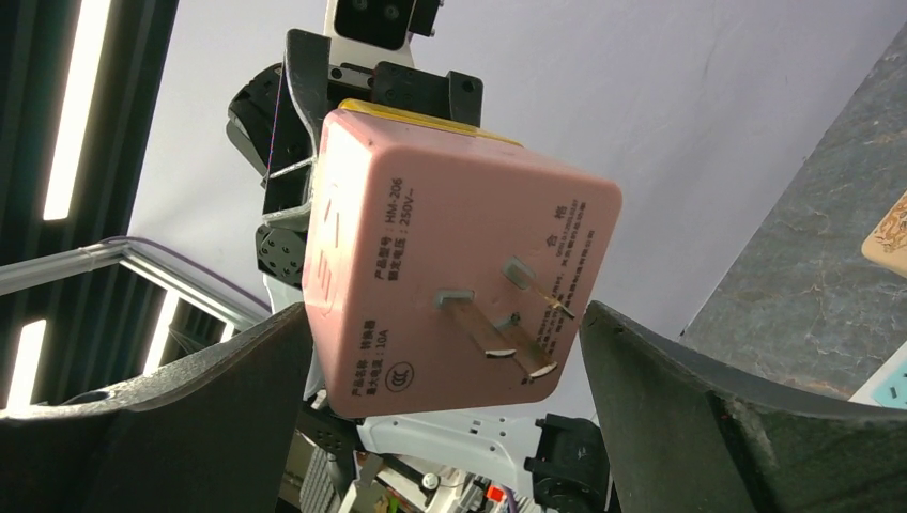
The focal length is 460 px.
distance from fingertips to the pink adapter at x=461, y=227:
6.4 centimetres
